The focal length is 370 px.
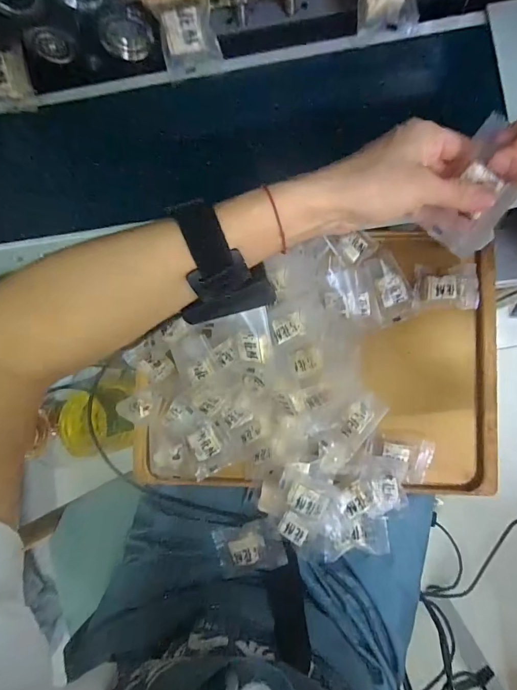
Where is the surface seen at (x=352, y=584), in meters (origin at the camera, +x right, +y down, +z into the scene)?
(0.105, 0.264, 0.401)

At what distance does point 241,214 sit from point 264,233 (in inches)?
0.69

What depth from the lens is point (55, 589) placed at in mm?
565

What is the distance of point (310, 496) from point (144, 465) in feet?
0.678

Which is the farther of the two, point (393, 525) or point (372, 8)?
point (393, 525)

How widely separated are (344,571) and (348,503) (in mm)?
78

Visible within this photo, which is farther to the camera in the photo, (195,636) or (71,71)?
(71,71)

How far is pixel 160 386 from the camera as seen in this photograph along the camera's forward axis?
1.483 ft

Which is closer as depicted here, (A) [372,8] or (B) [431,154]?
(B) [431,154]

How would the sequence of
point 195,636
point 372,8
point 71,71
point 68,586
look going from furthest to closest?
1. point 68,586
2. point 71,71
3. point 195,636
4. point 372,8

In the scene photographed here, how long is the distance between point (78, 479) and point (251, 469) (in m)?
0.828

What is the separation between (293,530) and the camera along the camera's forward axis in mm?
408

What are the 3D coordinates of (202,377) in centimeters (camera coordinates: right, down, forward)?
(-6.1, 3.8, 42.9)

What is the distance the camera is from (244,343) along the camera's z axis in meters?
0.397

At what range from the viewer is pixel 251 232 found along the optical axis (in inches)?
8.56

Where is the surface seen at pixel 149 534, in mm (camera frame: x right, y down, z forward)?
(-124, 221, 443)

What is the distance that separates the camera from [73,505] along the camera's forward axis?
0.603 metres

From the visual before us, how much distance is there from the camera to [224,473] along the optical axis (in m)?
0.456

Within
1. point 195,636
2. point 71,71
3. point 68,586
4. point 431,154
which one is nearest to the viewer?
point 431,154

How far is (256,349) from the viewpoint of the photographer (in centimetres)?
39.7

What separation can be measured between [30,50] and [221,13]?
0.581ft

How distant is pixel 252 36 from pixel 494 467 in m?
0.535

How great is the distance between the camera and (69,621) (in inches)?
22.26
